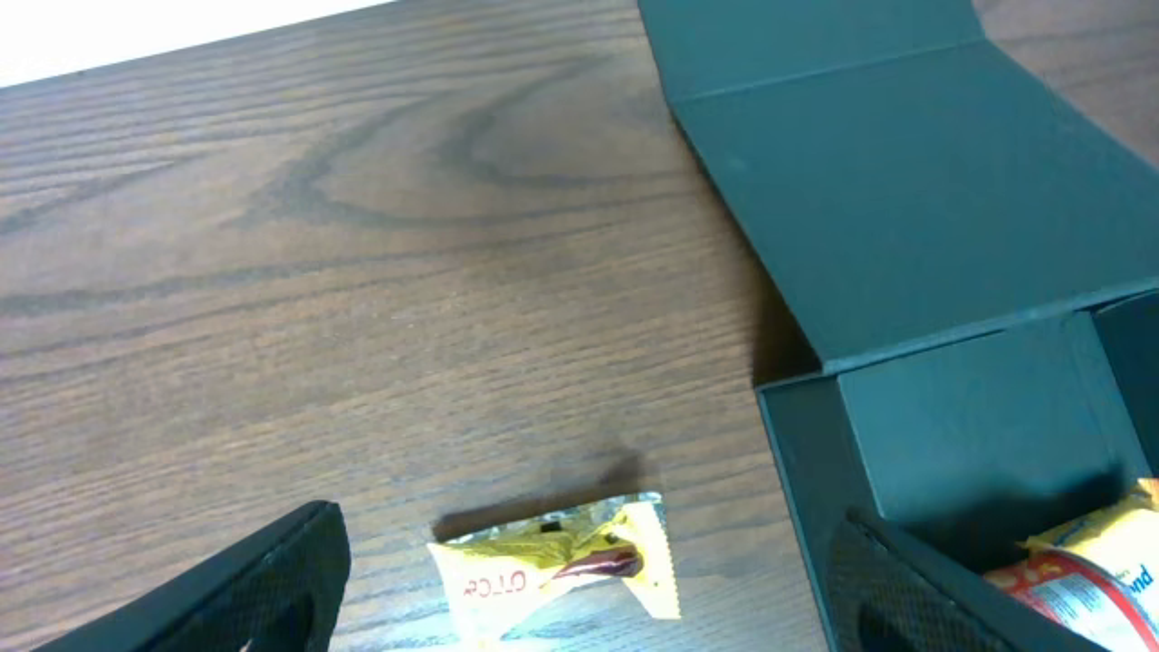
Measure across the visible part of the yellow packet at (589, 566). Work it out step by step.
Real span ≈ 10.2 cm
Opposite edges: (446, 590), (669, 553)
Span in the image = √((669 - 446)² + (590 - 553)²) = 226 px
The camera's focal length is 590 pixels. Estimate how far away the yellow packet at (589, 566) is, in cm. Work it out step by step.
Depth = focal length · real span / span in the image = 590 · 10.2 / 226 = 26.6 cm
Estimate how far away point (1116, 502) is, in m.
0.308
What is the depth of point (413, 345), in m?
0.301
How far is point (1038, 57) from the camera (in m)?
0.353
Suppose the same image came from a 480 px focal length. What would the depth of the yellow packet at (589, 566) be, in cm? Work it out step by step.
Depth = focal length · real span / span in the image = 480 · 10.2 / 226 = 21.7 cm
